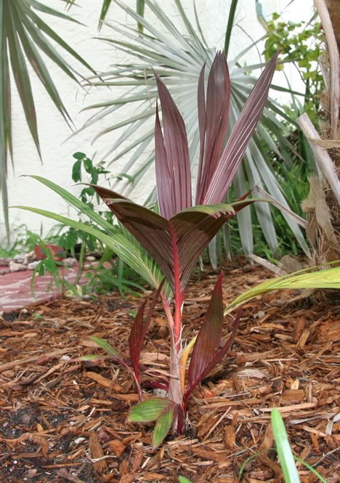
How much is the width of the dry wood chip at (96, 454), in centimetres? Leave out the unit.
1.7
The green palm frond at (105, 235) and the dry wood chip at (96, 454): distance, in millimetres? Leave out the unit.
287
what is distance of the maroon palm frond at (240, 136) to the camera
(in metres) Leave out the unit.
1.059
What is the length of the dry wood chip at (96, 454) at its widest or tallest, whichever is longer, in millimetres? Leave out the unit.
54
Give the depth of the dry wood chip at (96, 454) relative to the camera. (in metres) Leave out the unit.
1.083
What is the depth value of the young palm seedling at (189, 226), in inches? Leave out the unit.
39.6
